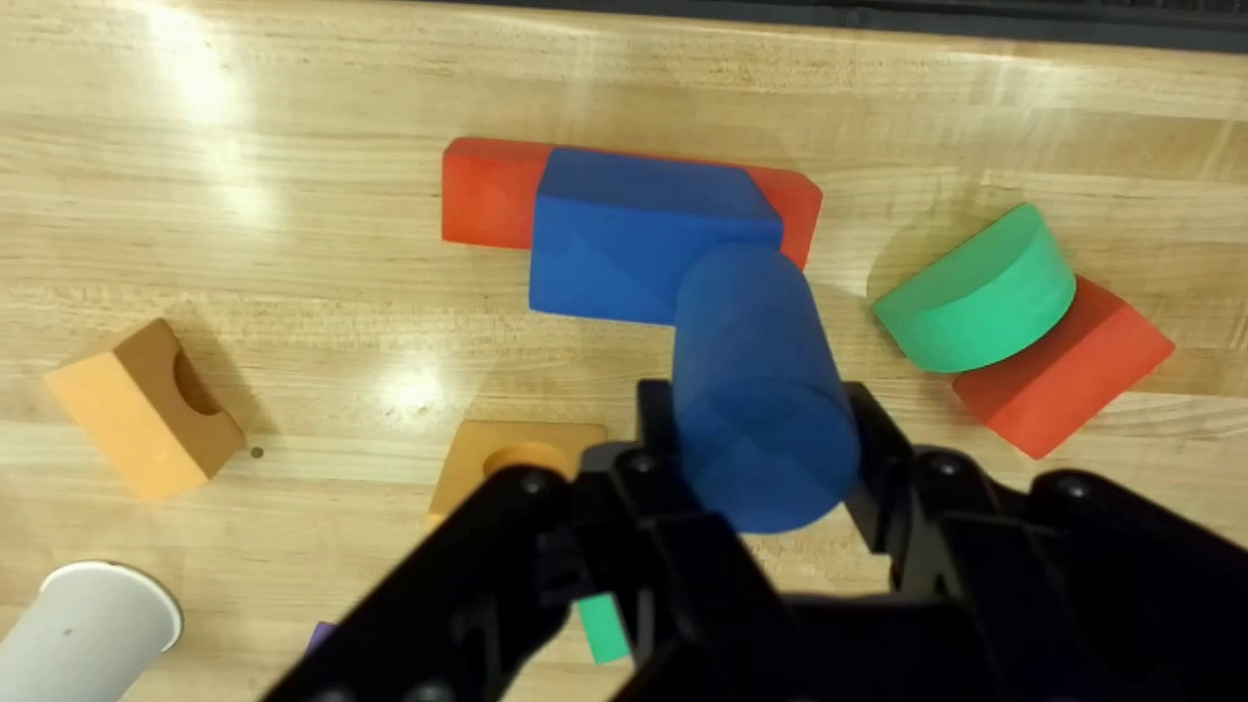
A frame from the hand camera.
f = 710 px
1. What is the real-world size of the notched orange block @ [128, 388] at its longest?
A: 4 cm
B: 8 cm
B: 8 cm
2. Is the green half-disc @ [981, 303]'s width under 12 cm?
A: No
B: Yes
B: Yes
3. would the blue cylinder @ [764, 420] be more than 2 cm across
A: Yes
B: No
A: Yes
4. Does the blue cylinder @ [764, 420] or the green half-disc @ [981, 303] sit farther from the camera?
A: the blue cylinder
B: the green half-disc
B: the green half-disc
